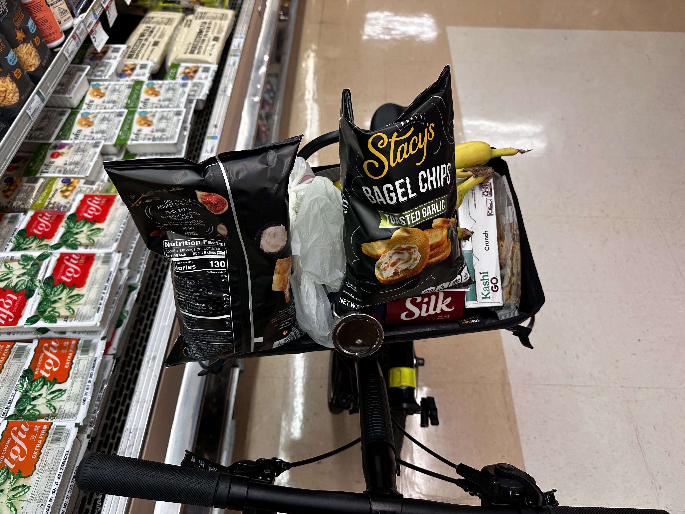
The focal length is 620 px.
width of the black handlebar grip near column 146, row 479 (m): 0.032
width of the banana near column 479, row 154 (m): 0.030
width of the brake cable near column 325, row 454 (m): 0.006
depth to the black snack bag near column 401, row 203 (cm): 64.2
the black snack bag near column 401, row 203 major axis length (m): 0.256
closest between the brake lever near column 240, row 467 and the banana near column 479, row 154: brake lever
